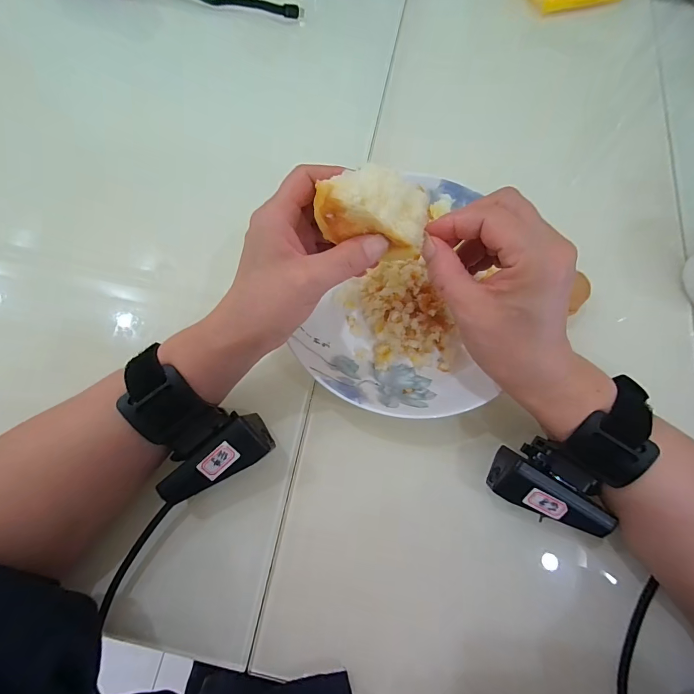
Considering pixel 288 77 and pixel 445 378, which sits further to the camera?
pixel 288 77

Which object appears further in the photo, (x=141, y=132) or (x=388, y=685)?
(x=141, y=132)

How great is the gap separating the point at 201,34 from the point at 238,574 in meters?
0.84

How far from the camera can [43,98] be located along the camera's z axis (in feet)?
1.68

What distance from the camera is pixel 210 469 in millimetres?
215

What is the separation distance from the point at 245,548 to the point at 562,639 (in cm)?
21.4

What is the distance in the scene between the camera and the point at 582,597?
232mm

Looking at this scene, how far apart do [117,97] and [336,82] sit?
408 millimetres

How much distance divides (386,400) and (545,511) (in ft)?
0.39

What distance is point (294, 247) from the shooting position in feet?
0.63

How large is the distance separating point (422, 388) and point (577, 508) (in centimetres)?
11.8

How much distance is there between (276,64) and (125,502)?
80.7cm

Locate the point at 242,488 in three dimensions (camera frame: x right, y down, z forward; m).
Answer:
(-0.074, 0.100, 0.245)

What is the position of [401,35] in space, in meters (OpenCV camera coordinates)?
(0.091, -0.515, 0.573)

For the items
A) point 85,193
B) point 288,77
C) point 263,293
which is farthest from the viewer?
point 288,77

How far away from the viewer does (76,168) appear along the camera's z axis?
23.03 inches

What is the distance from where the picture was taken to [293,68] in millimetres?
691

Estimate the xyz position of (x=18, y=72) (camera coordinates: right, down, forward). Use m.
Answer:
(-0.449, -0.376, 0.474)

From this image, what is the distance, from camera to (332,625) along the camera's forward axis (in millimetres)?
228

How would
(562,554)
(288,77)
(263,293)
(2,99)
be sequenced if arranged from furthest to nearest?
(288,77), (2,99), (562,554), (263,293)

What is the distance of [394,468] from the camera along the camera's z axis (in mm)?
263

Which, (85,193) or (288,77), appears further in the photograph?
(288,77)

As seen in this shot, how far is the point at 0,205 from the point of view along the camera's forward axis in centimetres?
50.3
